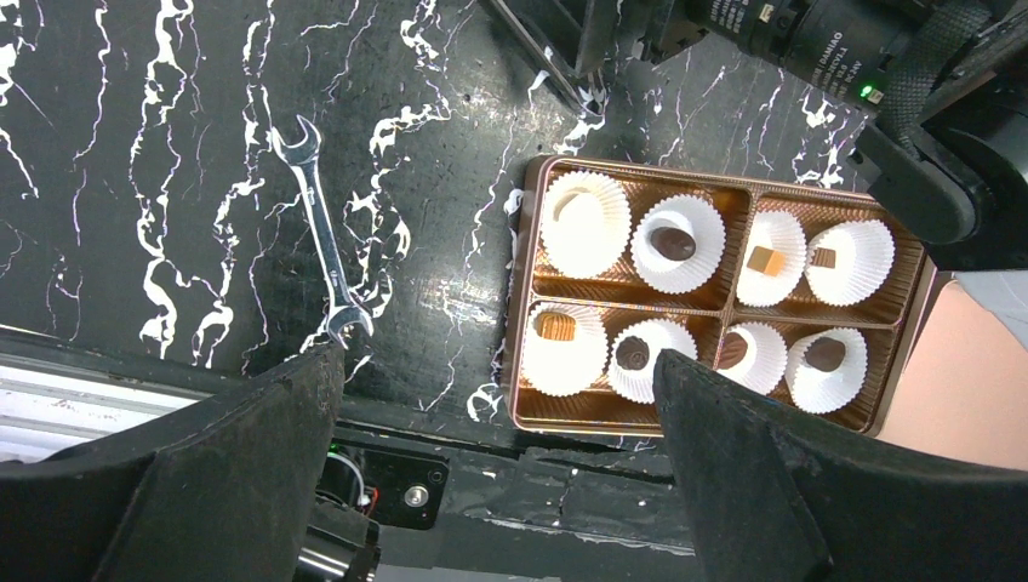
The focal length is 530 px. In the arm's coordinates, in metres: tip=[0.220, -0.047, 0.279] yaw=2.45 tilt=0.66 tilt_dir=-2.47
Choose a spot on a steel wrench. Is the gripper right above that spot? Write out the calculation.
Steel wrench: pixel (348, 314)
Spot straight below the gripper: (447, 241)
Offset right in the image ≈ -0.078 m
Offset up in the image ≈ -0.054 m
Image right, in the arm's axes = (cos(yaw), sin(yaw)) = (cos(2.45), sin(2.45)) = (-0.770, 0.638)
Image up, in the arm's axes = (-sin(yaw), cos(yaw)) = (-0.638, -0.770)
Move = offset right × image right + offset up × image up = -0.078 × (-0.770, 0.638) + (-0.054) × (-0.638, -0.770) = (0.095, -0.008) m
Target = tip + move = (0.220, -0.047) + (0.095, -0.008) = (0.315, -0.055) m
Length of the move = √(0.095² + (-0.008)²) = 0.095 m
Lined up (within 0.02 m)? 0.095 ≥ 0.02, so no
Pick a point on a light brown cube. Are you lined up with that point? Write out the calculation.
Light brown cube: pixel (765, 261)
Spot straight below the gripper: (447, 241)
Offset right in the image ≈ 0.254 m
Offset up in the image ≈ -0.017 m
Image right, in the arm's axes = (cos(yaw), sin(yaw)) = (cos(2.45), sin(2.45)) = (-0.770, 0.638)
Image up, in the arm's axes = (-sin(yaw), cos(yaw)) = (-0.638, -0.770)
Move = offset right × image right + offset up × image up = 0.254 × (-0.770, 0.638) + (-0.017) × (-0.638, -0.770) = (-0.185, 0.175) m
Target = tip + move = (0.220, -0.047) + (-0.185, 0.175) = (0.035, 0.128) m
Length of the move = √((-0.185)² + 0.175²) = 0.255 m
Lined up (within 0.02 m)? 0.255 ≥ 0.02, so no
